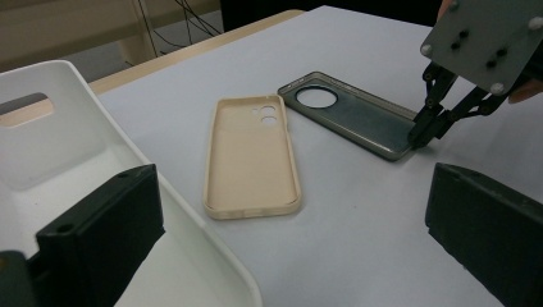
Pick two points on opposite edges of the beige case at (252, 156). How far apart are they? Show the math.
Physical size: about 8.2 cm
Opposite edges: (208, 160), (292, 153)
Apparent size = sqrt((292 - 208)^2 + (160 - 153)^2) = 84 px
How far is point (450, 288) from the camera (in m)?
0.18
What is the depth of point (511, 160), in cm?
26.3
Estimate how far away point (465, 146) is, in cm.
27.9
